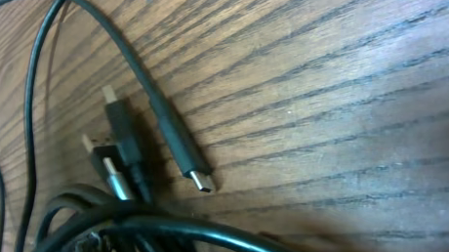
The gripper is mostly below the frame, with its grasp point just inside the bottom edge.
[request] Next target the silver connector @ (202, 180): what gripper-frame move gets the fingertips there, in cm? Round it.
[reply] 1 to the right; 1 up; 2 forward
